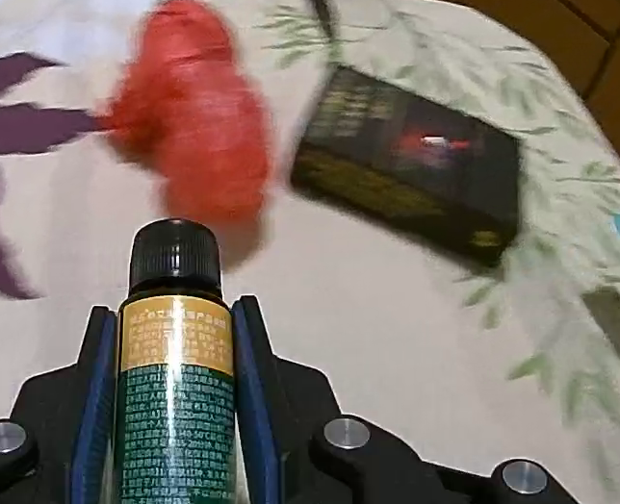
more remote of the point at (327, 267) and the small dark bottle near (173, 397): the point at (327, 267)
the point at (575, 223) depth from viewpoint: 24.4 cm
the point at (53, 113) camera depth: 20.3 cm
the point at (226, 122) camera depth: 17.2 cm
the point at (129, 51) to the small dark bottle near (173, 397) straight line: 18.9 cm
